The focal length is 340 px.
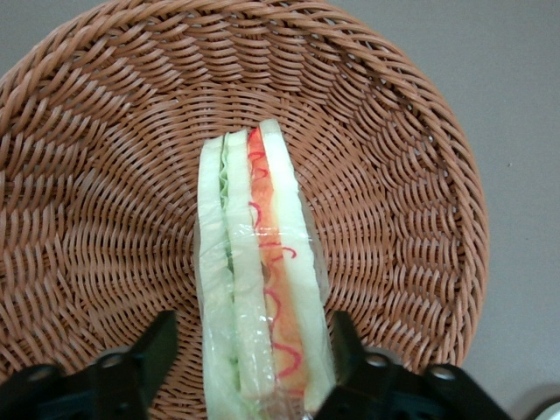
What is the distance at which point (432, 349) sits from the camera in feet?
0.658

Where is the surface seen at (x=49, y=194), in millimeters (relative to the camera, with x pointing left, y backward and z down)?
(143, -206, -12)

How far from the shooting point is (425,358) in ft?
0.659

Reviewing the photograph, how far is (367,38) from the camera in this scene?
0.171m

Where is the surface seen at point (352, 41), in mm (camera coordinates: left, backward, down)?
(-35, -171, -88)

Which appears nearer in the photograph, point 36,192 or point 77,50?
point 77,50

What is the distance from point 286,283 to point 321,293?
0.015 m

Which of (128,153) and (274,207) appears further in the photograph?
(128,153)

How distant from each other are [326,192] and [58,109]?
161 millimetres

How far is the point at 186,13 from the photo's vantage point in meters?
0.171

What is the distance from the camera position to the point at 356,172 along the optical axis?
0.219m

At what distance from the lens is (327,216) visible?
220mm

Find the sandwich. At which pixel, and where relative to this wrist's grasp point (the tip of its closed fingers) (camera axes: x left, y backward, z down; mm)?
[258,280], offset (-3, 27, -26)

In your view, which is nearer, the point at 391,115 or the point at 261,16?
the point at 261,16

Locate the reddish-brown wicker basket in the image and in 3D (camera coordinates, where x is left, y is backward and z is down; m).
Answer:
(106, 175), at (0.113, -0.217, -0.025)

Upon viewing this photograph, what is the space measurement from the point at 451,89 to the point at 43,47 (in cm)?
24.5

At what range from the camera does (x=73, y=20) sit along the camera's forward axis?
165 millimetres

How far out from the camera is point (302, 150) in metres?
0.215

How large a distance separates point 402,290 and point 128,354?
17.2 cm
